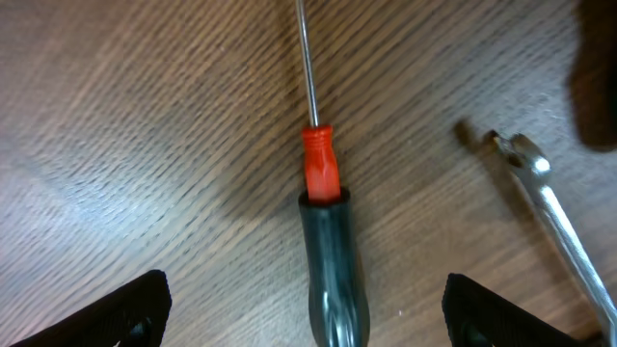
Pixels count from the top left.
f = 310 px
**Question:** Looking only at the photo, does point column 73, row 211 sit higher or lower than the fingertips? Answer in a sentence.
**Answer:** Point column 73, row 211 is higher in the photo.

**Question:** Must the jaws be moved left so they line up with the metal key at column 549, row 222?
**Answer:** no

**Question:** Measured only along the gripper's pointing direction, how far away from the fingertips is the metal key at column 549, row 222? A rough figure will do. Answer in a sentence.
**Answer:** Depth-wise, along the approach, the metal key at column 549, row 222 lies in front of the fingers by 0.02 m.

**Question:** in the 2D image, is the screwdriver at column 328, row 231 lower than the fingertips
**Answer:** No.

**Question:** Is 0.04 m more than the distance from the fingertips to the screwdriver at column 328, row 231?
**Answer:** yes

